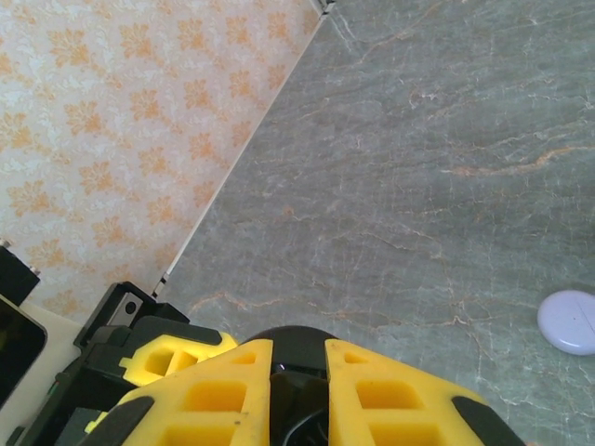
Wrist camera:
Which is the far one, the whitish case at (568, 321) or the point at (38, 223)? point at (38, 223)
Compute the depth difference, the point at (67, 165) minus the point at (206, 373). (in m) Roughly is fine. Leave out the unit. 0.48
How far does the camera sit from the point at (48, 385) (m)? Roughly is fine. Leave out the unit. 0.15
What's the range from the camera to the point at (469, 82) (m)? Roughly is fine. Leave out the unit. 0.44
